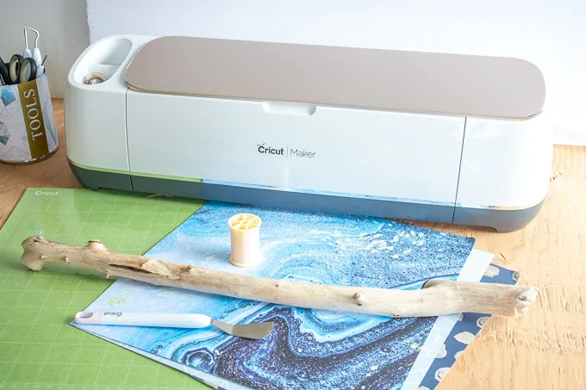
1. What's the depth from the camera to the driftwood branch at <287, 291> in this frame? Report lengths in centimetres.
Seen from the camera, the driftwood branch at <287, 291> lies at a depth of 110 cm.
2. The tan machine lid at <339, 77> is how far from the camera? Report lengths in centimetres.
The camera sees the tan machine lid at <339, 77> at a depth of 122 cm.
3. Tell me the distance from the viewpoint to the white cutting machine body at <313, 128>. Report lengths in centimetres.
The white cutting machine body at <313, 128> lies at roughly 119 cm from the camera.
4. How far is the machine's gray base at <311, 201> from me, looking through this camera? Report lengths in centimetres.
Seen from the camera, the machine's gray base at <311, 201> lies at a depth of 124 cm.
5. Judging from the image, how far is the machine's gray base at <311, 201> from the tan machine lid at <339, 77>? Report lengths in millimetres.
The Euclidean distance from the machine's gray base at <311, 201> to the tan machine lid at <339, 77> measures 146 mm.
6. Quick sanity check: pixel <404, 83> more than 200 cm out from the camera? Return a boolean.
false
